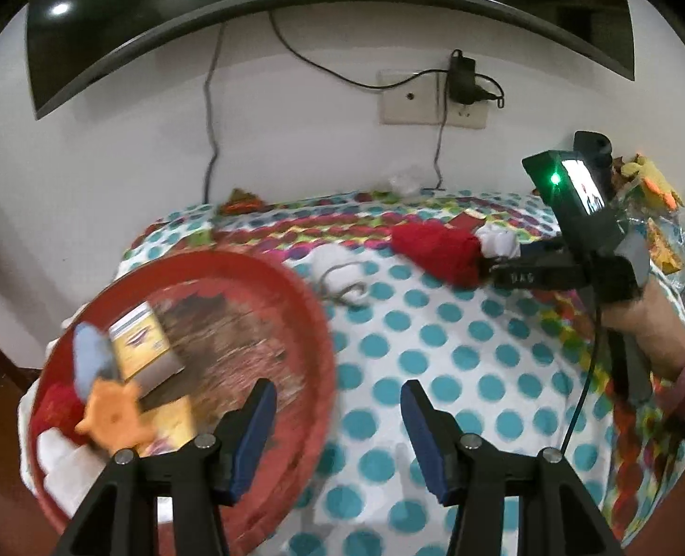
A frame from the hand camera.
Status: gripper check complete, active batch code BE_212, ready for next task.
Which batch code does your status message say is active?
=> The active batch code is BE_212.
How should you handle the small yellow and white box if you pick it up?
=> Grip its sides gently without crushing it
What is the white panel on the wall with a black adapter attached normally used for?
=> Supplying electrical power
What's the z-distance of the round red tray located at [314, 312] from the camera? [mm]
=> ~190 mm
depth of the spot at pixel [526, 440]
[mm]
=> ~138 mm
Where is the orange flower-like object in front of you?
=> The orange flower-like object is in the round red tray.
